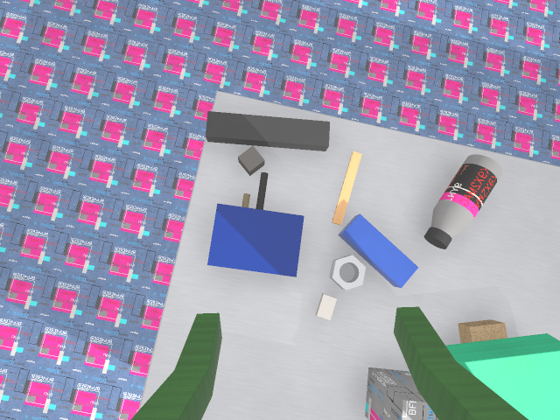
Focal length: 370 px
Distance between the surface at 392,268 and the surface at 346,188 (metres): 0.12
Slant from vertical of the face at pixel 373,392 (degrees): 0
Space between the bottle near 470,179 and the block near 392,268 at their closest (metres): 0.04
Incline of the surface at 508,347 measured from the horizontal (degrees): 73
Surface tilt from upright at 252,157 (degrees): 90
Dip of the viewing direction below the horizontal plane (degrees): 81
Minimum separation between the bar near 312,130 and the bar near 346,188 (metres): 0.03
